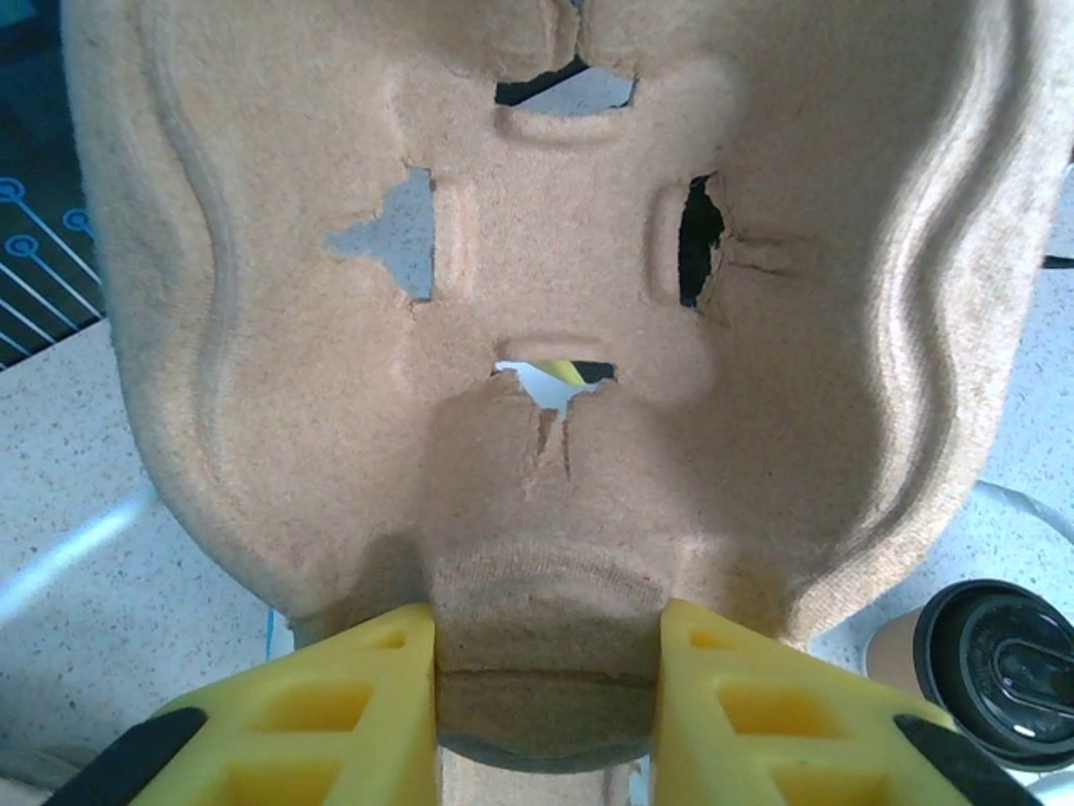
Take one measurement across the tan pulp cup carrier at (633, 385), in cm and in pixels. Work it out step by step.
Real size ≈ 10.3 cm
Edges: (123, 385), (1004, 385)
Size in pixels = 1004 − 123 = 881 px
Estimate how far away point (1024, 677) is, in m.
0.313
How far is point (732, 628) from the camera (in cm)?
8.1
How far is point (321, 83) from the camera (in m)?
0.087
